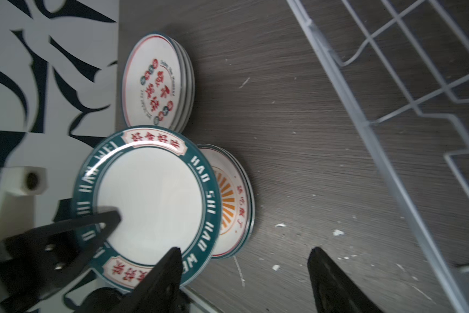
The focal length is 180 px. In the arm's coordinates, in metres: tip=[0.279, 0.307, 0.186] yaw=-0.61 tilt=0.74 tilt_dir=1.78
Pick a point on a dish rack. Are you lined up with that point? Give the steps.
Dish rack: pixel (336, 62)
Going straight down, the gripper lands at: (321, 195)
Gap right in the image ≈ 0.019 m
Gap up in the image ≈ 0.158 m
Image right, in the arm's axes = (cos(yaw), sin(yaw)) = (cos(-0.61), sin(-0.61)) = (0.820, -0.573)
Image up, in the arm's axes = (-sin(yaw), cos(yaw)) = (0.573, 0.820)
Move = gap right × image right + gap up × image up = 0.019 × (0.820, -0.573) + 0.158 × (0.573, 0.820) = (0.106, 0.119) m
Goal = tip + move = (0.279, 0.307) + (0.106, 0.119) = (0.385, 0.426) m
Distance to move = √(0.106² + 0.119²) = 0.159 m
Lined up (within 0.02 m)? 0.159 ≥ 0.02, so no
